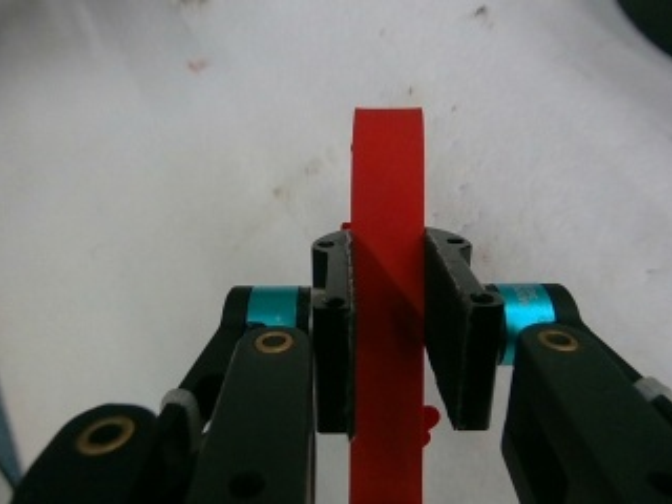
### Quick one: depth of the point at column 11, row 379?
1) 43 cm
2) 19 cm
3) 64 cm
4) 28 cm
2) 19 cm

### How much greater is the camera distance to the point at column 477, row 229 than to the point at column 500, row 307?
1) 4 cm
2) 20 cm
3) 9 cm
3) 9 cm

### farther from camera: the point at column 463, row 423 or the point at column 563, row 265?
1) the point at column 463, row 423
2) the point at column 563, row 265
2) the point at column 563, row 265

### Find the depth of the point at column 370, row 412.
1) 9 cm
2) 4 cm
1) 9 cm

